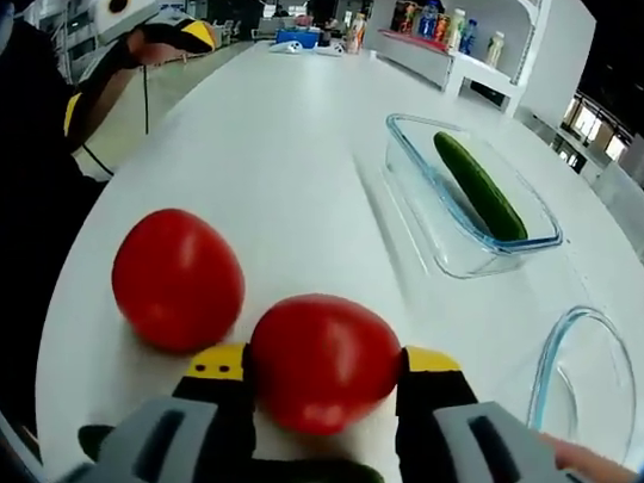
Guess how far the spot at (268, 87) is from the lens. 43.0 cm
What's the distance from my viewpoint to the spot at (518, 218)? 18.5 cm
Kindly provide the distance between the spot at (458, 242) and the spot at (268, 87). 44.9 cm
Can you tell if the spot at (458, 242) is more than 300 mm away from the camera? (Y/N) N
